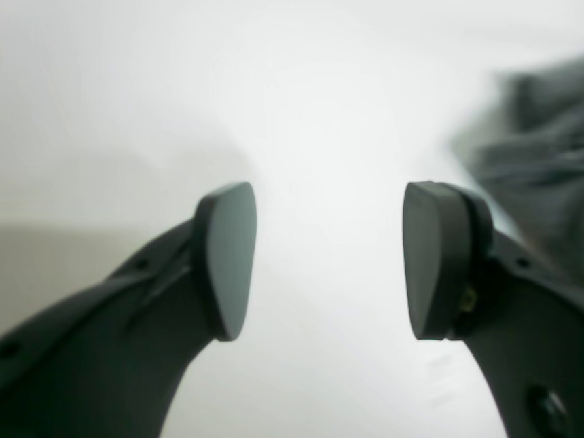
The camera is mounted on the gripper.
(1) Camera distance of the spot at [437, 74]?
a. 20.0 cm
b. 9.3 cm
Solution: a
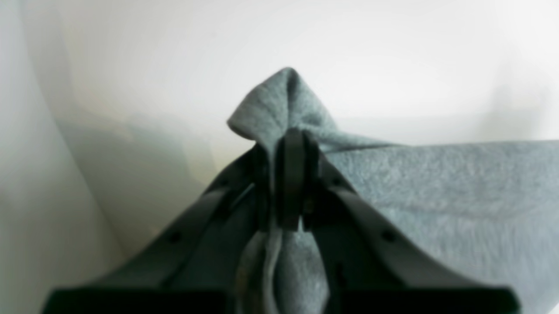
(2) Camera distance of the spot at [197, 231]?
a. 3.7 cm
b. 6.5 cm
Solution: b
